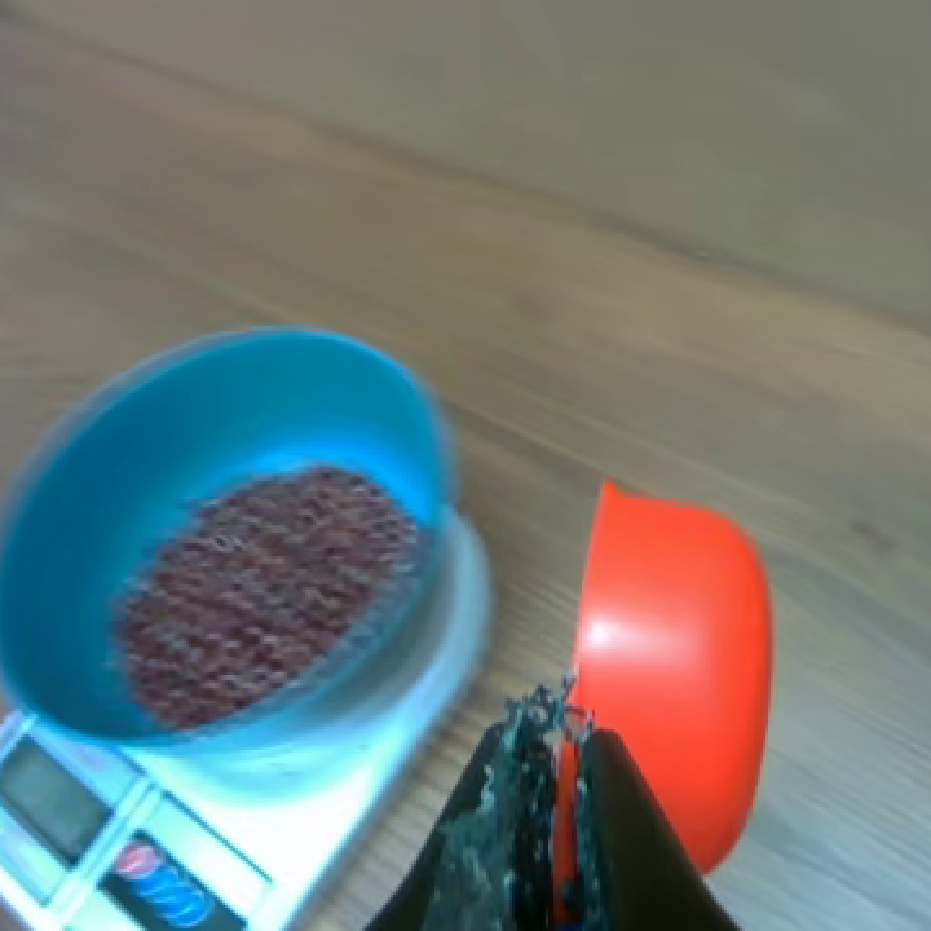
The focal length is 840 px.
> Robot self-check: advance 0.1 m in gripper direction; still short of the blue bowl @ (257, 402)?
yes
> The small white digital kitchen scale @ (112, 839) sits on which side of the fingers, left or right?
left
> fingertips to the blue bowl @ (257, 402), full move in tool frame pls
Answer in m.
0.14 m left, 0.05 m down, 0.26 m forward
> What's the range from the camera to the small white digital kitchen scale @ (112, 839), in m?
0.32 m
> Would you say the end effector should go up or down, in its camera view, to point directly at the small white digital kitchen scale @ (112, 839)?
down
